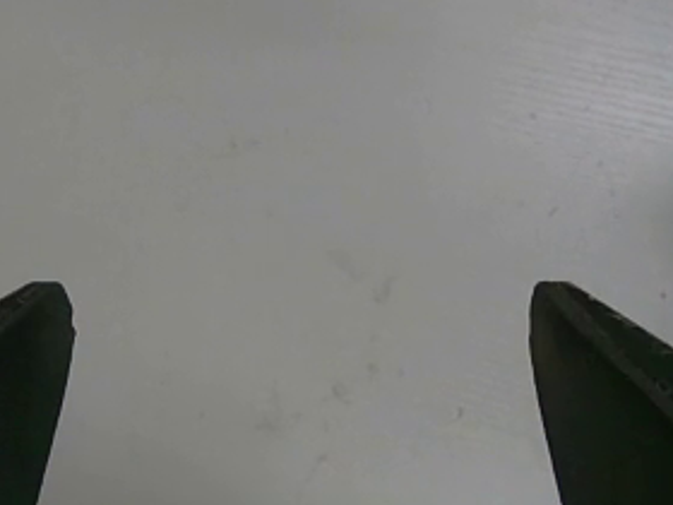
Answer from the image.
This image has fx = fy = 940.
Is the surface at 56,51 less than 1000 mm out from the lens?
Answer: Yep.
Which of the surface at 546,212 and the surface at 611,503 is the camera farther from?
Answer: The surface at 546,212.
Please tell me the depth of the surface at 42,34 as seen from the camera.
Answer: 435 mm.
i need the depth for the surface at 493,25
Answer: 430 mm.
